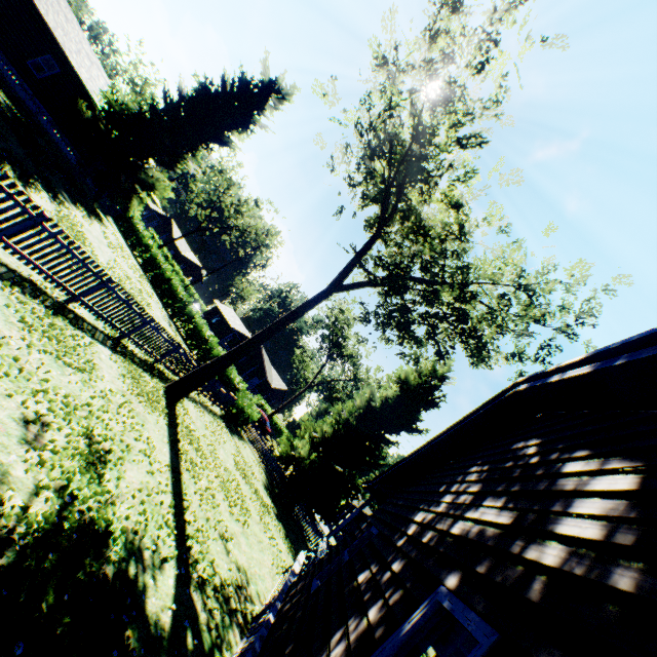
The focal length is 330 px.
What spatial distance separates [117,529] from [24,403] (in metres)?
2.51

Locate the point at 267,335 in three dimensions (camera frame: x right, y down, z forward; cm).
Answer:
(-265, 29, 1427)

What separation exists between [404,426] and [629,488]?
22626 millimetres

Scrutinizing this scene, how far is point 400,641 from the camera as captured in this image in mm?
2453

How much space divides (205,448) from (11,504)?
991 centimetres

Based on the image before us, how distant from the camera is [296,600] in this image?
6.25 meters

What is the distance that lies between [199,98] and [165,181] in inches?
275

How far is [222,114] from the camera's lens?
27.1 m

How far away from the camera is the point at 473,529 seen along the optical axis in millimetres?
3230

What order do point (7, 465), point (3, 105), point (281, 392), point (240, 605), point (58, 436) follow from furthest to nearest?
point (281, 392)
point (3, 105)
point (240, 605)
point (58, 436)
point (7, 465)

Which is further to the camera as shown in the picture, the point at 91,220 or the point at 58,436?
the point at 91,220

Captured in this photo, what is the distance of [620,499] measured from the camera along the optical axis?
2.04 metres

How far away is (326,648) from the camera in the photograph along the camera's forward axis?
3.25 metres

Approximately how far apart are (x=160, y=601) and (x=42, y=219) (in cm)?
806

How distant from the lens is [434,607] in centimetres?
254

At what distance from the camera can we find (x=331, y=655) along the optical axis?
304 cm

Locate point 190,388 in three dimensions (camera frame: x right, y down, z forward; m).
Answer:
(-5.54, 2.41, 13.17)

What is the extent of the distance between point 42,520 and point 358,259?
14648mm

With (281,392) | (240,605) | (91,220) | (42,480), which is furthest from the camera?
(281,392)

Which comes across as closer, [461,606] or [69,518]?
[461,606]

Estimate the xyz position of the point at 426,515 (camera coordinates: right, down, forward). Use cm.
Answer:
(145, 278, 487)

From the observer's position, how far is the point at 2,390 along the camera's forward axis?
16.4 ft

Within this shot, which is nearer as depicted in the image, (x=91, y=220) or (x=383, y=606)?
(x=383, y=606)
